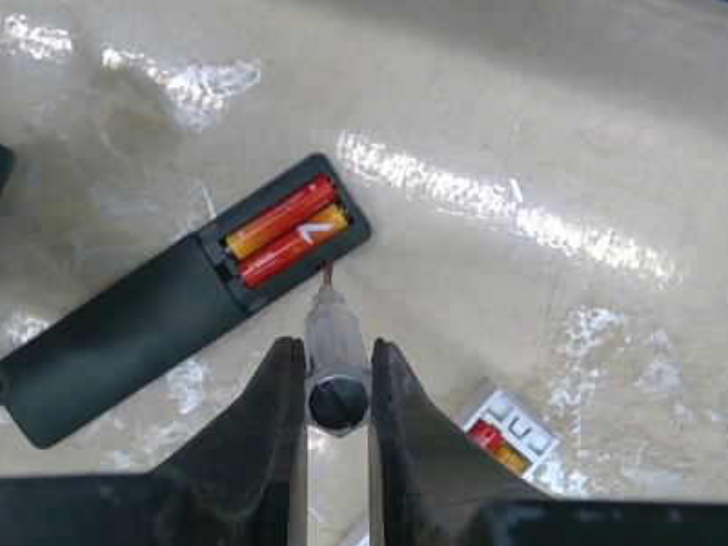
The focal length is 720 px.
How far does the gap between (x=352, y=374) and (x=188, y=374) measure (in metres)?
0.160

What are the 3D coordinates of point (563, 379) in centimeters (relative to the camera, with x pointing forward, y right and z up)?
(27.1, 7.5, -4.0)

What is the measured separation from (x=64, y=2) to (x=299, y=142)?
10.4 centimetres

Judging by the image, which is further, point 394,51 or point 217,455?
point 394,51

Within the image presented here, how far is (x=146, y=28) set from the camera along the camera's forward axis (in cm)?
26.6

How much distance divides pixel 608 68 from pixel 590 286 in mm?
81

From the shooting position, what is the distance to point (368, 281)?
0.885ft

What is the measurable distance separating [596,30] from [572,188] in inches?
2.31

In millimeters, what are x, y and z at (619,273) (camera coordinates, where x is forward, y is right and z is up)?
(269, 95, 0)

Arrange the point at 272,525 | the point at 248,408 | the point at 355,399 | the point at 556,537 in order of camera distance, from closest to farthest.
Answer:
the point at 556,537 < the point at 272,525 < the point at 248,408 < the point at 355,399

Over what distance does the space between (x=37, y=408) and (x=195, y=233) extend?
8.8 cm

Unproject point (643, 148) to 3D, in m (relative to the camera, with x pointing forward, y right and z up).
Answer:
(0.266, 0.103, 0.046)

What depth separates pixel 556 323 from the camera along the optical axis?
10.63 inches

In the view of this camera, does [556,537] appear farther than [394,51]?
No

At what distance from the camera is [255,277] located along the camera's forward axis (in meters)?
0.258

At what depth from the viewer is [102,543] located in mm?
34

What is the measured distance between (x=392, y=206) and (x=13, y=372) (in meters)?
0.154

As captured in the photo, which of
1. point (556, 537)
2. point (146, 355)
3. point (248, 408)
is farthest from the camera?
point (146, 355)

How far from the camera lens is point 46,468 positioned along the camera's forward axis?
0.275m

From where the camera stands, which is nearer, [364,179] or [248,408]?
[248,408]

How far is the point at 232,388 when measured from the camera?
0.273 m

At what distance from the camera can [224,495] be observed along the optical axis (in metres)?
0.073

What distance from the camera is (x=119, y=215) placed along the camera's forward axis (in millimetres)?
270
